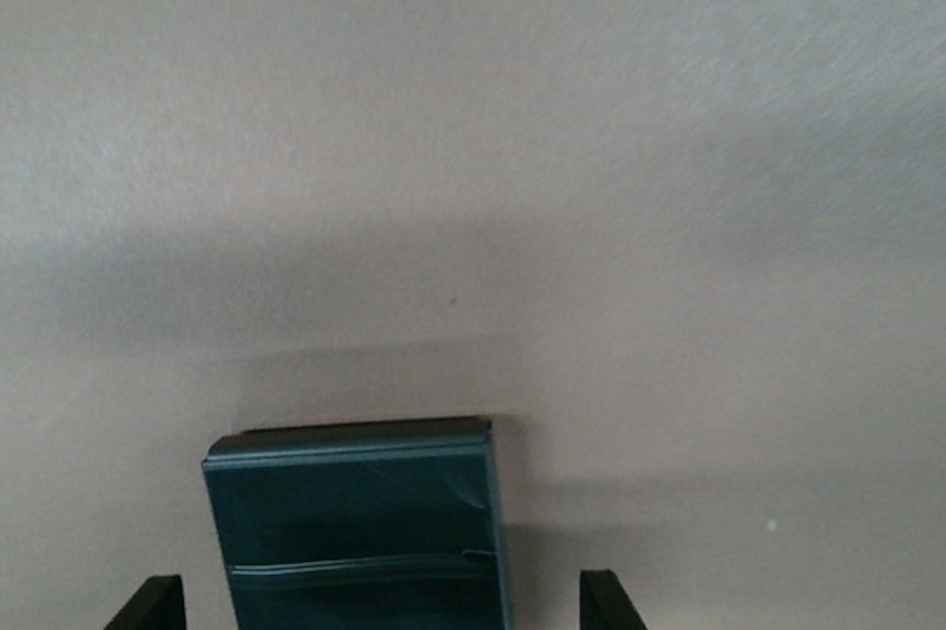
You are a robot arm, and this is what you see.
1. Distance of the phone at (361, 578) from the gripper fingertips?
6 mm
